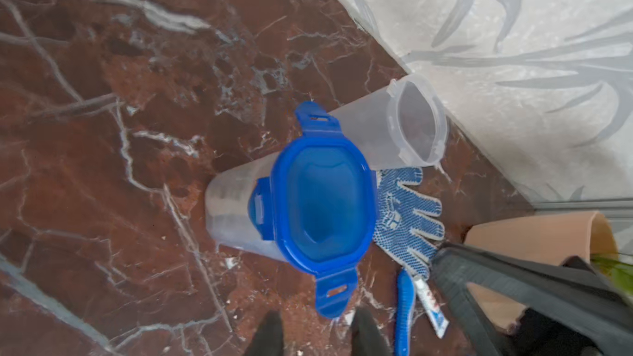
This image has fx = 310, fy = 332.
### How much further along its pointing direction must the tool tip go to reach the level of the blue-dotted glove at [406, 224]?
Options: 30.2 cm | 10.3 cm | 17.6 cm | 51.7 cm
30.2 cm

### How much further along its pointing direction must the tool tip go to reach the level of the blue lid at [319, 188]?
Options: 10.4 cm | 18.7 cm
10.4 cm

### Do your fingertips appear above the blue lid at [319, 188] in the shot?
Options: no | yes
no

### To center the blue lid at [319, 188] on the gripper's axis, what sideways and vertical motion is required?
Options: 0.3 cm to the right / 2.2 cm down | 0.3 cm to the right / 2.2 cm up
0.3 cm to the right / 2.2 cm down

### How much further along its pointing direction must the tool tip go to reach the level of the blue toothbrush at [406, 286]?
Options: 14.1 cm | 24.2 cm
24.2 cm

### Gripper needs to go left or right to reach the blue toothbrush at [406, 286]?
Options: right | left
right

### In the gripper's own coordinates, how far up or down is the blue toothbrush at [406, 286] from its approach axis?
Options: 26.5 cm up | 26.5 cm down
26.5 cm down

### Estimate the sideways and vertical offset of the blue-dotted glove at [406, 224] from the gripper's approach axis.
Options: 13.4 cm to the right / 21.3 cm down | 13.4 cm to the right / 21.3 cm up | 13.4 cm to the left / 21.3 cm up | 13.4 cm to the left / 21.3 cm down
13.4 cm to the right / 21.3 cm down

